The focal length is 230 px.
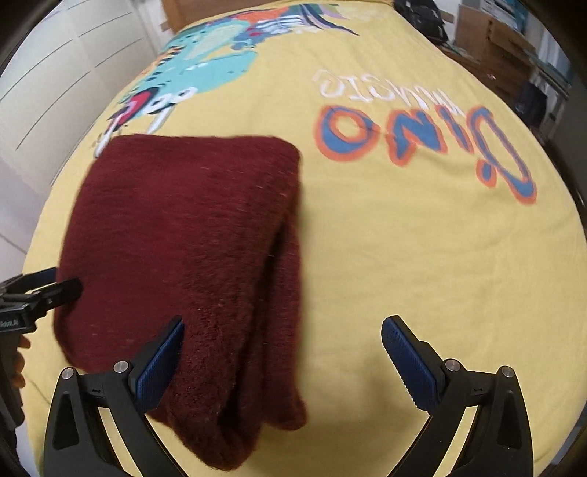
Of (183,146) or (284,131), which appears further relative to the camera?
(284,131)

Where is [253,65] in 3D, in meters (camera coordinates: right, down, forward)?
(-0.082, -0.419, 0.381)

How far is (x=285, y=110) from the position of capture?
26.9 cm

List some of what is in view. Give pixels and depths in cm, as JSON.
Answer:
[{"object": "garment", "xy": [191, 257], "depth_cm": 12.0}]

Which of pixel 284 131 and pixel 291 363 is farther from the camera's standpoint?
pixel 284 131

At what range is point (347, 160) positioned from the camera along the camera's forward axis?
219 millimetres

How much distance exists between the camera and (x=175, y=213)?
0.430ft

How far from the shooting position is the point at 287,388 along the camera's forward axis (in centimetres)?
12.3

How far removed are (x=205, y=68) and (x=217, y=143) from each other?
1.695 ft

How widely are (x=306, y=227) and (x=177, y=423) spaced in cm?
17.6

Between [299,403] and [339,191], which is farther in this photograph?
[339,191]

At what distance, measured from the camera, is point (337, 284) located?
0.572 ft

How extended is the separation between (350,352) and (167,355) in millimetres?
126

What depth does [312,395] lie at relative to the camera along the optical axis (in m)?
0.143

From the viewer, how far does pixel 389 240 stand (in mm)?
181

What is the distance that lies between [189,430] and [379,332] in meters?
0.144

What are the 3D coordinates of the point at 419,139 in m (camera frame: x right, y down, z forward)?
(0.159, -0.135, 0.219)

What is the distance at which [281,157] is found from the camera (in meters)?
0.148
